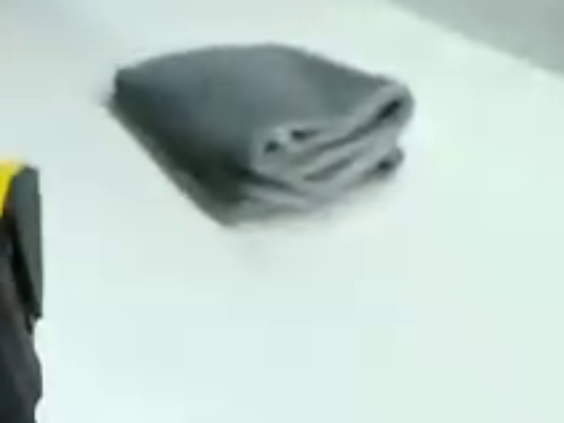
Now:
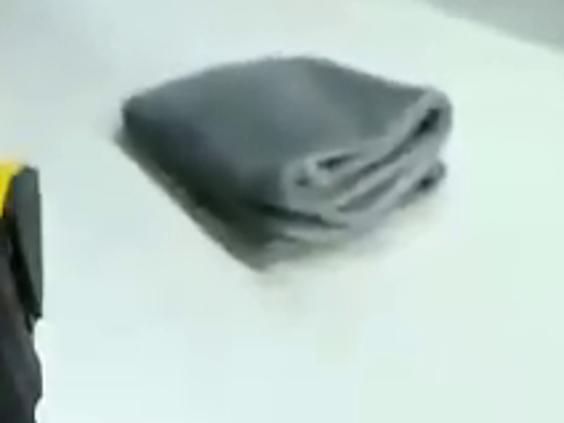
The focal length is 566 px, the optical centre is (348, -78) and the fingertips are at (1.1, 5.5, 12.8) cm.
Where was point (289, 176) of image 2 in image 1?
[260, 142]
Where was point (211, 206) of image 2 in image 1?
[189, 167]
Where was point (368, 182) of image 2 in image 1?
[332, 156]
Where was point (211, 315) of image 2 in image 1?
[189, 271]
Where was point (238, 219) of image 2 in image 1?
[211, 179]
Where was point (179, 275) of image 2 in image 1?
[160, 232]
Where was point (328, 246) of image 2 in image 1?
[293, 210]
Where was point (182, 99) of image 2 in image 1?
[169, 74]
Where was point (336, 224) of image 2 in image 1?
[301, 192]
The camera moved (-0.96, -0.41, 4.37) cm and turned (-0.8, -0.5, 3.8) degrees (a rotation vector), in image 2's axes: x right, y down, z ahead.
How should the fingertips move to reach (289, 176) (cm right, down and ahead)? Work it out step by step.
In image 1: (260, 142)
Lens distortion: too large to triangulate
Estimated depth ≈ 28.5 cm
Right of the camera ≈ -3.2 cm
Down from the camera ≈ 13.8 cm
From the fingertips = (right, down, depth) - fingertips = (-3.2, 13.8, 28.5) - (1.1, 5.5, 12.8) = (-4.3, 8.3, 15.7) cm
Between the fingers? no
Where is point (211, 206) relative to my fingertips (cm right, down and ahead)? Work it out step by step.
In image 1: (189, 167)
Lens distortion: too large to triangulate
Estimated depth ≈ 30.0 cm
Right of the camera ≈ -8.2 cm
Down from the camera ≈ 16.9 cm
From the fingertips = (right, down, depth) - fingertips = (-8.2, 16.9, 30.0) - (1.1, 5.5, 12.8) = (-9.3, 11.4, 17.2) cm
Between the fingers? no
